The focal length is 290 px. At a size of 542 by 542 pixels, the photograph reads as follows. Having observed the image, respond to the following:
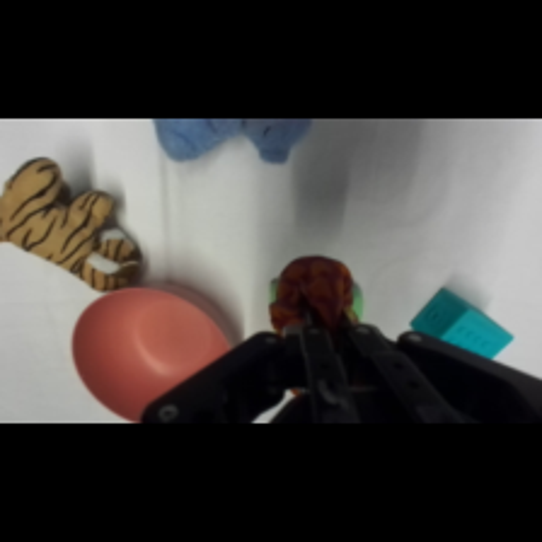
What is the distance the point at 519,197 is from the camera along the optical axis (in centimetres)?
27.8

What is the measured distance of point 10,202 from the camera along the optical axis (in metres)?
0.243

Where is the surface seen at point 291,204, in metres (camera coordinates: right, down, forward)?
(0.020, -0.071, 0.297)

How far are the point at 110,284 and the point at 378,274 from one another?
276 millimetres

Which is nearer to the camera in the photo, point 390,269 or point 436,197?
point 436,197

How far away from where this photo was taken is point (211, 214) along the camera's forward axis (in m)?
0.307

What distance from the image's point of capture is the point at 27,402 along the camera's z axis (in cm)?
41.1

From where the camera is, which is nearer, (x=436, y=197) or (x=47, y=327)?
(x=436, y=197)

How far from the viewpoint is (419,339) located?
0.363ft

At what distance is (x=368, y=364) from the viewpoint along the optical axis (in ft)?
0.315

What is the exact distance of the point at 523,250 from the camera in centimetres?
29.2

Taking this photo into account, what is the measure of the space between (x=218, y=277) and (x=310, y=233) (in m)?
0.112

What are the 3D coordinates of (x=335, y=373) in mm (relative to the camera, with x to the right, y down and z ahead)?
(19, 29, 87)

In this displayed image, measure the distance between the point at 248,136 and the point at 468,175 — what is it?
20.9 cm

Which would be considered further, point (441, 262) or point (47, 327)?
point (47, 327)

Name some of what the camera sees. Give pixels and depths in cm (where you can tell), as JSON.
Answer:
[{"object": "ball", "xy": [315, 291]}, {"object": "striped toy", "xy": [66, 226], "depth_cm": 26.2}]

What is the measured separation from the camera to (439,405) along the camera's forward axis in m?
0.073

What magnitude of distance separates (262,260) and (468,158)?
0.715ft
